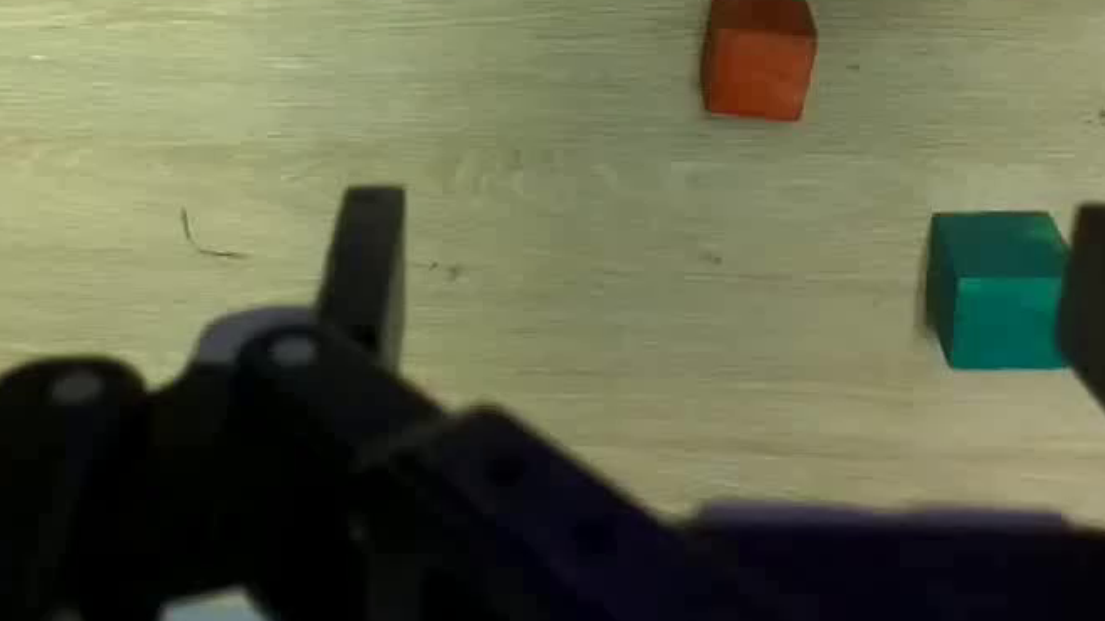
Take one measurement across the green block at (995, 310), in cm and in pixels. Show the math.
True size ~ 6.8 cm
Edges: (995, 212), (995, 369)
Size in the image = 369 - 212 = 157 px
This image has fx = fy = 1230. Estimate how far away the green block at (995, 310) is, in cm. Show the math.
Depth = focal length * true size / size in the image = 1230 * 6.8 / 157 = 53.3 cm
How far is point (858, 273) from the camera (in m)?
0.57
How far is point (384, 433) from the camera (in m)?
0.10
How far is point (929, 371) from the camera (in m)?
0.60
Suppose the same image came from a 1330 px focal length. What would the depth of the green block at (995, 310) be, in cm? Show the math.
Depth = focal length * true size / size in the image = 1330 * 6.8 / 157 = 57.6 cm
